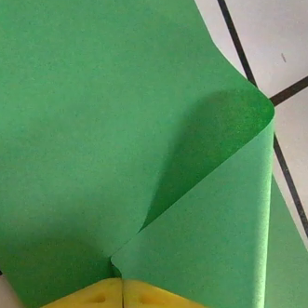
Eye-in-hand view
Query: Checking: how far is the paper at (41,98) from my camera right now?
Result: about 90 mm
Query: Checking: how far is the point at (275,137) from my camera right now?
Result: about 146 mm
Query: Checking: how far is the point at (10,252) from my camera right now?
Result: about 80 mm
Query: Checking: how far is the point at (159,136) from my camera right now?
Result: about 109 mm
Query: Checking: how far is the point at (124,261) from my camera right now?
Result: about 95 mm
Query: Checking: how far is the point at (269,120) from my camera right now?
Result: about 137 mm
